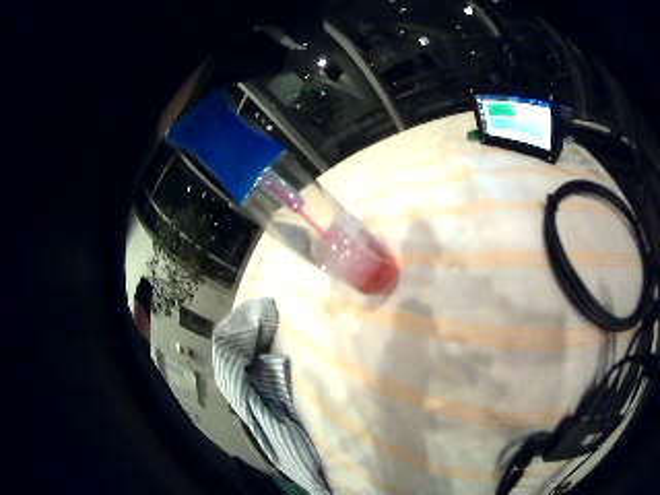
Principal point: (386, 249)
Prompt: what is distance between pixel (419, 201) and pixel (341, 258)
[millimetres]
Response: It's about 145 millimetres.

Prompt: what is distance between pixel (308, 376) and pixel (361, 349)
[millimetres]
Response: It's about 97 millimetres.

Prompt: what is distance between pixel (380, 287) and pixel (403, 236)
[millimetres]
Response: It's about 74 millimetres.

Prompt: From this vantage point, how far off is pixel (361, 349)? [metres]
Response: About 0.157 metres from the camera.

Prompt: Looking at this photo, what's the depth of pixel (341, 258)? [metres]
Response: That's 0.127 metres.

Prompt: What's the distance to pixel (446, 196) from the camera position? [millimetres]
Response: Estimated at 205 millimetres.

